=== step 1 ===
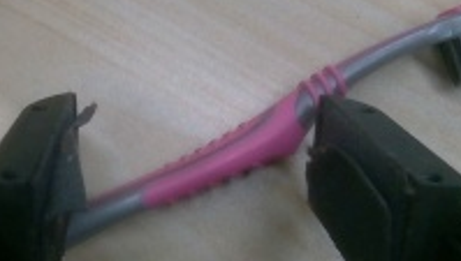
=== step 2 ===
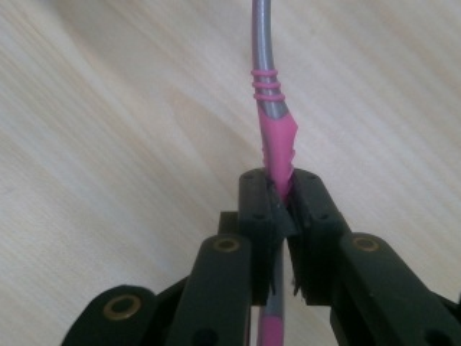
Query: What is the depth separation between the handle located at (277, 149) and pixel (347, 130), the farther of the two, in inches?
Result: 2.4 in.
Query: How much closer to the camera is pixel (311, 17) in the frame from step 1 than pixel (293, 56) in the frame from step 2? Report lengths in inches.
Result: 0.8 in.
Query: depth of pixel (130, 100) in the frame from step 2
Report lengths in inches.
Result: 6.0 in.
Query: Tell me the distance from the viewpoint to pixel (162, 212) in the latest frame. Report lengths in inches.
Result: 6.1 in.
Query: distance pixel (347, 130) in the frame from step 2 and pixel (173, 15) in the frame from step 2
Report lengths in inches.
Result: 4.0 in.
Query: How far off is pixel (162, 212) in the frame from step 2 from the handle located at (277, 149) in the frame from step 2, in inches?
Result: 3.2 in.
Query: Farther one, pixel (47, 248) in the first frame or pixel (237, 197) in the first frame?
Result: Pixel (237, 197) in the first frame.
